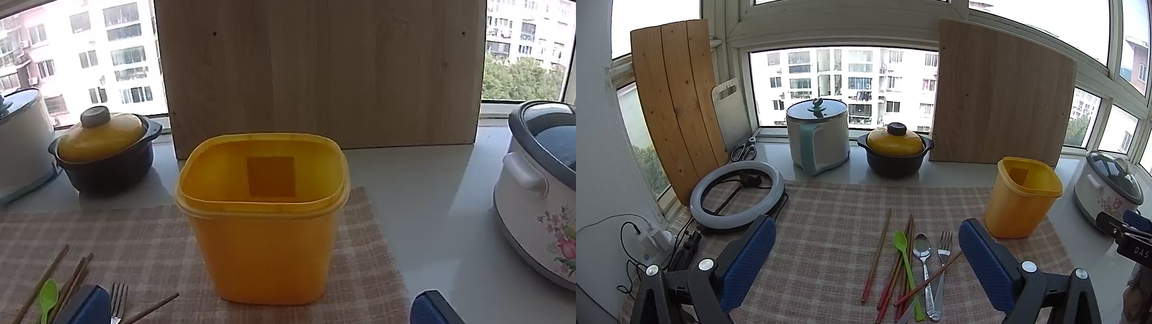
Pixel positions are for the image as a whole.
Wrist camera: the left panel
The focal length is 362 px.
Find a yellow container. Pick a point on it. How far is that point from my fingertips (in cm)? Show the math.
Where the fingertips would meet: at (261, 281), depth ≈ 12.9 cm
Yellow container: at (264, 226), depth ≈ 27.8 cm
Forward = object depth - fingertip depth = 27.8 - 12.9 = 14.9 cm
Right of the fingertips ≈ 0.4 cm
Down from the fingertips ≈ -0.2 cm
Distance = √(forward² + right² + down²) = √(14.9² + 0.4² + (-0.2)²) = 14.9 cm
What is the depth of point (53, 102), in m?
0.683
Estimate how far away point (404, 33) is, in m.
0.507
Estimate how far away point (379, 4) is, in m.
0.487
